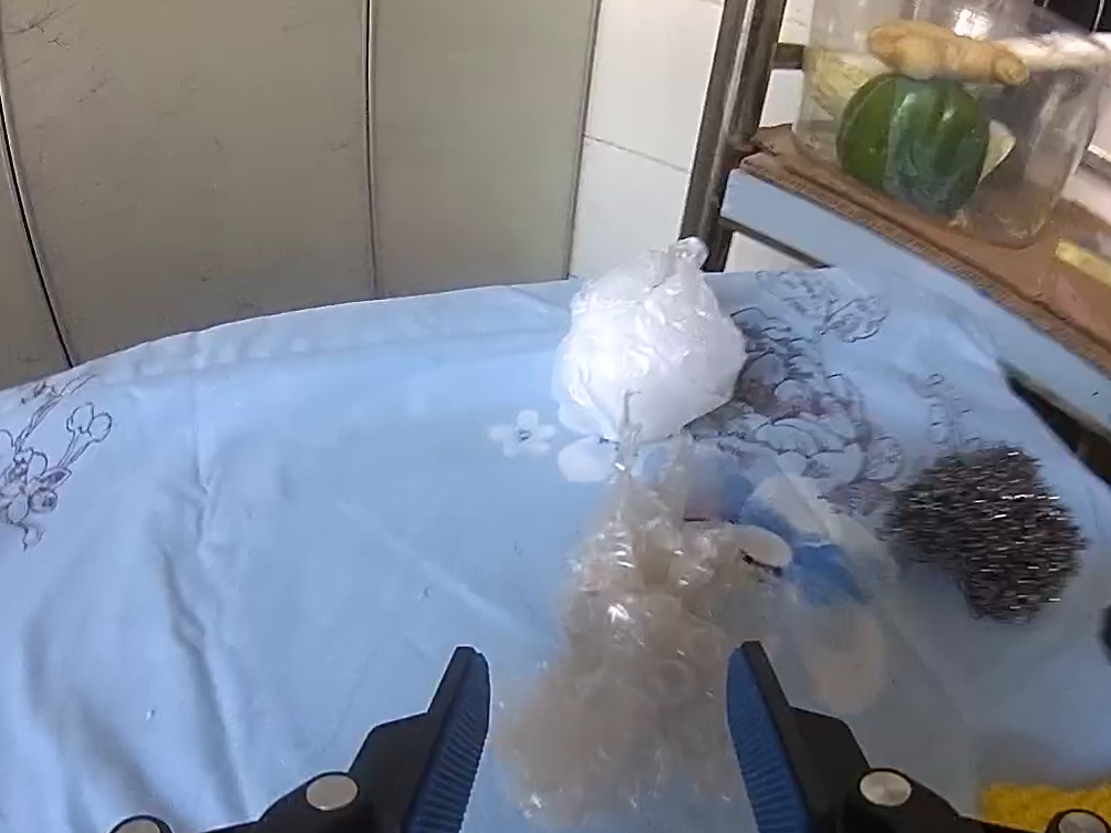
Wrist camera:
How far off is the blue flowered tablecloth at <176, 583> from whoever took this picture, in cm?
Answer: 17.2 centimetres
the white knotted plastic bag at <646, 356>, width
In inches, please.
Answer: 2.4 inches
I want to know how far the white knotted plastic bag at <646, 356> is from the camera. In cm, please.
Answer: 21.0 centimetres
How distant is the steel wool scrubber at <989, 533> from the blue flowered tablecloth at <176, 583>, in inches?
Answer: 9.9 inches
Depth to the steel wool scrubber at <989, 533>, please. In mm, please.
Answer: 194 millimetres
